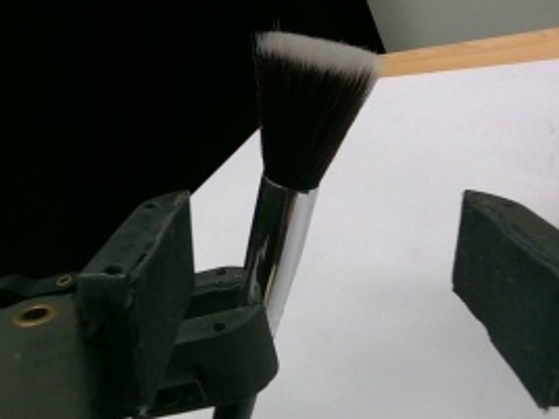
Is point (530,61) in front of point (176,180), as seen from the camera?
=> yes
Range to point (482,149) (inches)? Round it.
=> approx. 13 inches
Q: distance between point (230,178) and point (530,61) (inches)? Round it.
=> approx. 13 inches
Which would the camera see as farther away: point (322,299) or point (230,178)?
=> point (230,178)
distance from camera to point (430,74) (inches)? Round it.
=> approx. 18 inches
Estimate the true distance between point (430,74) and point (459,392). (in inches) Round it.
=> approx. 14 inches
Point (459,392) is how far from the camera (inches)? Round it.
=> approx. 9 inches
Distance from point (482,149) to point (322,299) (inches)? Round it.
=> approx. 7 inches
